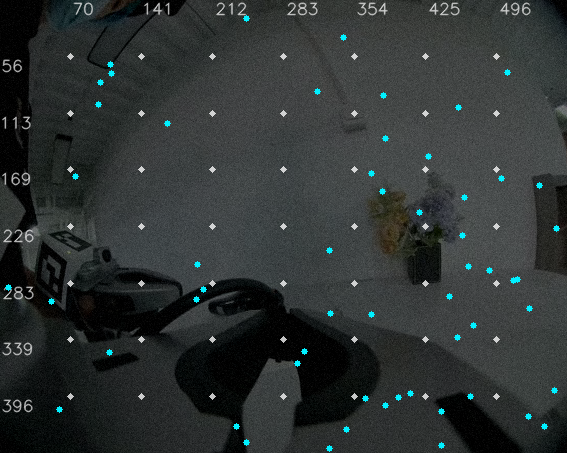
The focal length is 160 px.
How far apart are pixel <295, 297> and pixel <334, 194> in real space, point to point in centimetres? 38.7 centimetres
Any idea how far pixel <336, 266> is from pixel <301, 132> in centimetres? 53.8 centimetres
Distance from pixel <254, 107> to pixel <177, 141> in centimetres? 51.8 centimetres
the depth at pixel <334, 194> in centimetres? 54.5 centimetres
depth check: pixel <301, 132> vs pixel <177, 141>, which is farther Pixel <177, 141>
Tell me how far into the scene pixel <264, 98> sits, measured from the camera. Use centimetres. 60.3 centimetres
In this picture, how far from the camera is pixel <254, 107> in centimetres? 61.8 centimetres
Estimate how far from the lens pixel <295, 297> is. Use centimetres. 50.7 centimetres
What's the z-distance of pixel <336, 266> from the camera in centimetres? 55.3 centimetres
